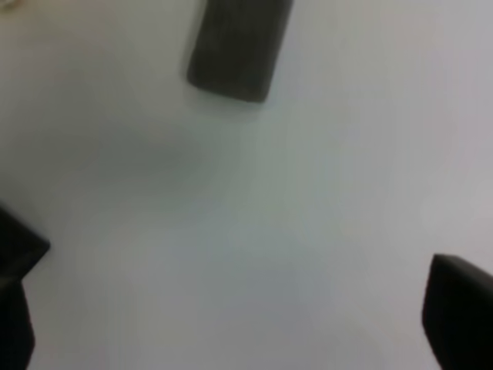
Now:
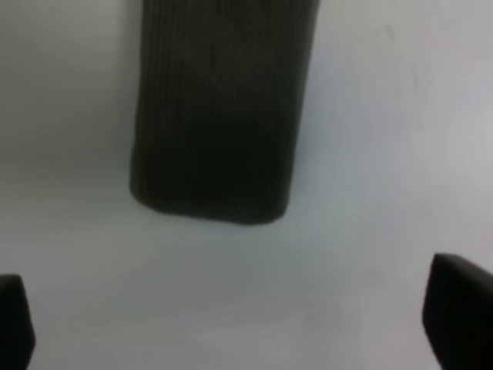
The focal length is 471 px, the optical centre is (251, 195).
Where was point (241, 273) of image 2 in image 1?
[228, 150]
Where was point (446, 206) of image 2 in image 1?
[351, 121]
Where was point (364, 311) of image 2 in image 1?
[300, 186]
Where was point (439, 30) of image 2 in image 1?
[348, 20]
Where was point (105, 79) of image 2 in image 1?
[172, 26]
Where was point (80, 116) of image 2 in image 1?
[155, 44]
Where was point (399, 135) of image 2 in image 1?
[326, 75]
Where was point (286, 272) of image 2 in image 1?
[255, 153]
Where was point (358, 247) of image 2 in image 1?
[299, 141]
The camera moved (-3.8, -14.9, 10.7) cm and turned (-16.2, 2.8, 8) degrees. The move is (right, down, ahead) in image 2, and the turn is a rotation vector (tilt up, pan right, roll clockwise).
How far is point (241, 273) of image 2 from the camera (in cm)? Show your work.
Match in image 1: (228, 150)
Lens distortion: small
With the camera's turn undone = (228, 150) rotated by (16.2, -2.8, -8) degrees = (186, 14)
Parallax in y = 14 - 273 = -259 px
Pixels from centre = 14 - 195 = -181 px
Depth = (focal length * move down - pixels from centre * move ahead) / parallax = (471 * (-14.9) - (-181) * 10.7) / (-259) = (-7017.9 - (-1936.7)) / (-259) = -5081.2 / (-259) = 19.6 cm
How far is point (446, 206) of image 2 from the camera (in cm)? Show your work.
Match in image 1: (351, 121)
Lens distortion: small
With the camera's turn undone = (351, 121) rotated by (16.2, -2.8, -8) degrees = (313, -37)
Parallax in y = -37 - 206 = -243 px
Pixels from centre = -37 - 195 = -232 px
Depth = (focal length * move down - pixels from centre * move ahead) / parallax = (471 * (-14.9) - (-232) * 10.7) / (-243) = (-7017.9 - (-2482.4)) / (-243) = -4535.5 / (-243) = 18.7 cm
